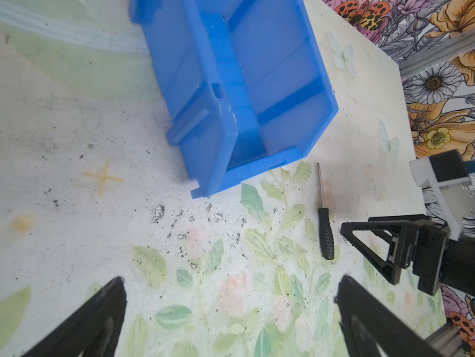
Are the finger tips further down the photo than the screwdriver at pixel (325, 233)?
yes
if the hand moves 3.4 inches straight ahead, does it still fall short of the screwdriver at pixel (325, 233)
yes
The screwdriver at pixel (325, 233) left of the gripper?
no
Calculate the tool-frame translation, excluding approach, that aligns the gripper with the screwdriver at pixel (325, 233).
right: 5.8 inches and down: 6.0 inches
